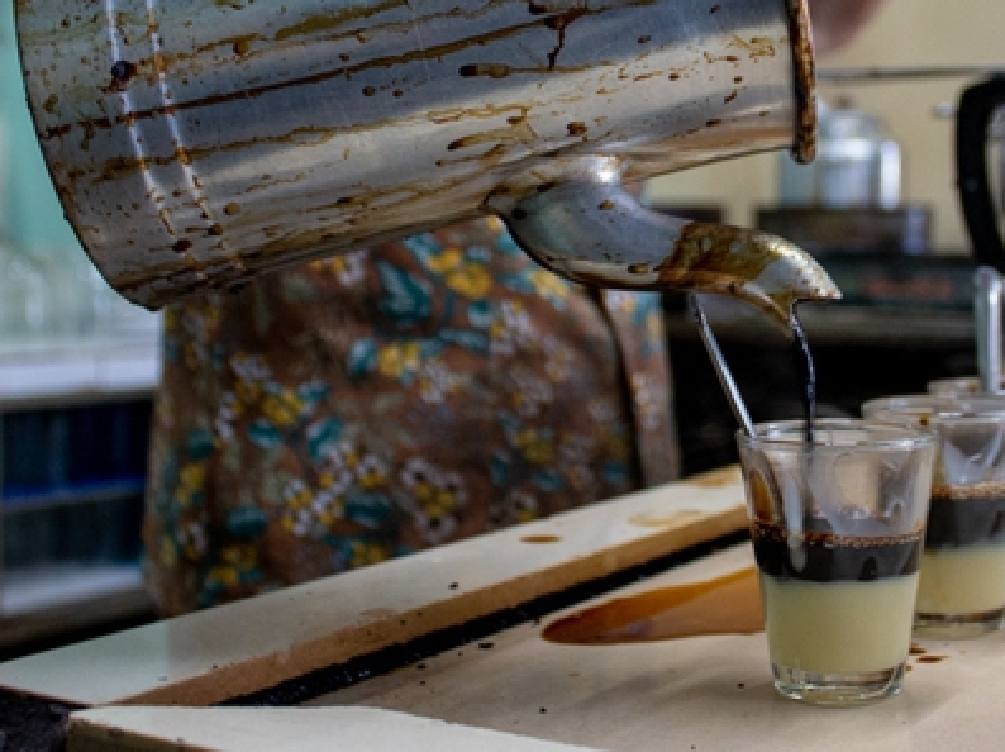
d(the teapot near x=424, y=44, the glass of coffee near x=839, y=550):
212 mm
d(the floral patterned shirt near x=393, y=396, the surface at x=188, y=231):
361 mm
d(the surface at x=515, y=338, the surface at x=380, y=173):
374 mm
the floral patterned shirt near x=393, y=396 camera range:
1054 mm
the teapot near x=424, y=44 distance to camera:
696 mm
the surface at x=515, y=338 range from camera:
1075 mm
